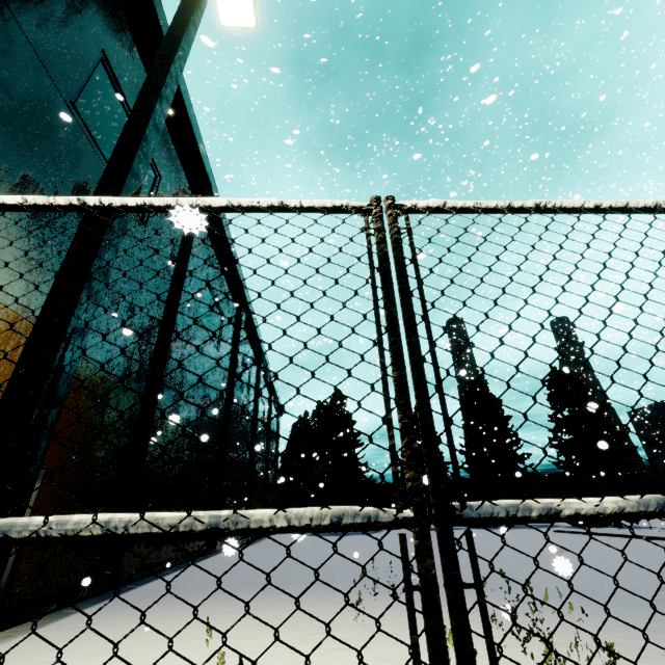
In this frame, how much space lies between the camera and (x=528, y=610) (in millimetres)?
5574

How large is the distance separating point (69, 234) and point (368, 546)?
59.6 ft

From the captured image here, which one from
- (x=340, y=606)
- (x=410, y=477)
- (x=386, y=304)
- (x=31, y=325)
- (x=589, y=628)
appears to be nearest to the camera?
(x=410, y=477)

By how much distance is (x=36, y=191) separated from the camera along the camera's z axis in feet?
22.6

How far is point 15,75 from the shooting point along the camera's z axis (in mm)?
6398

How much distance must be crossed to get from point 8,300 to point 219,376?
14.4 metres

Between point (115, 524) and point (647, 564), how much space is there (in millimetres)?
13741

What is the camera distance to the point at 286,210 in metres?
1.91

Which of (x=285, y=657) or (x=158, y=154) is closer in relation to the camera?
(x=285, y=657)

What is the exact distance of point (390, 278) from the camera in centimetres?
168

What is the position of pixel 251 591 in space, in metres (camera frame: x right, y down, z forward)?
(-1.87, 6.03, 7.73)

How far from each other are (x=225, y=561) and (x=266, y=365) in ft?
71.5

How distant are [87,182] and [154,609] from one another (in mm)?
9835

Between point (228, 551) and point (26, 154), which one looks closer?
point (228, 551)

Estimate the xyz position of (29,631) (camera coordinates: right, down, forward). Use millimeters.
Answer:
(-4996, 4927, 5484)

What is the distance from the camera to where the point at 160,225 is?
12469 millimetres

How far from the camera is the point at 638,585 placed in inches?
274

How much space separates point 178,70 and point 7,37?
20.5 ft

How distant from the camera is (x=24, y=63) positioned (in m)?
6.61

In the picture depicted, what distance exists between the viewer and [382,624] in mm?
5102

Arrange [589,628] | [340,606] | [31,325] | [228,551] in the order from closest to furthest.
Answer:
[228,551] → [589,628] → [340,606] → [31,325]

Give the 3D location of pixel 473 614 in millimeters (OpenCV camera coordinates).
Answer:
(2311, 4630, 5457)

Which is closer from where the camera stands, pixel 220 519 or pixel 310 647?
pixel 220 519
